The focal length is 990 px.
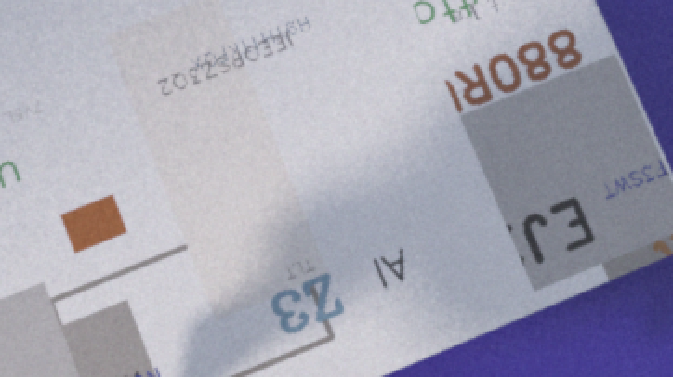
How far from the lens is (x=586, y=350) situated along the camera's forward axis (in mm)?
192

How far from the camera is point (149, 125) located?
7.57 inches

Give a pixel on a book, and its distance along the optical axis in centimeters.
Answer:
(237, 130), 19.1 centimeters

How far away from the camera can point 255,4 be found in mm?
195

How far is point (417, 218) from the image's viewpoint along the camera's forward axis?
0.19m

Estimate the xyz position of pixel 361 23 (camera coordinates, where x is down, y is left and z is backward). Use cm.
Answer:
(-3.2, -0.5, -19.3)

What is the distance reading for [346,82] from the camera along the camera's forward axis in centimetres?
19.1

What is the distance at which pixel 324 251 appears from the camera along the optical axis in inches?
7.37

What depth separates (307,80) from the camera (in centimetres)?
19.2

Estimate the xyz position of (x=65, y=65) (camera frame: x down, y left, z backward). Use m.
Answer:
(-0.023, 0.051, -0.195)

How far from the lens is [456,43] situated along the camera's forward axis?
0.19 meters
